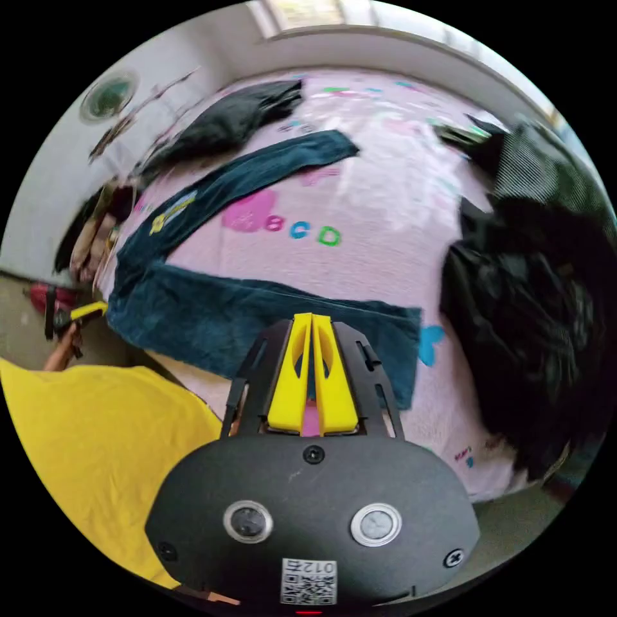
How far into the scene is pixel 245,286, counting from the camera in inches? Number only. 10.1
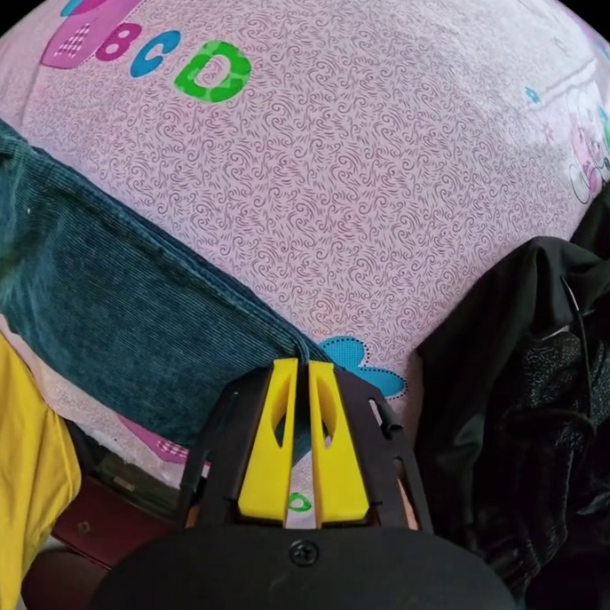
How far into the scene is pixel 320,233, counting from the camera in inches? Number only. 6.5
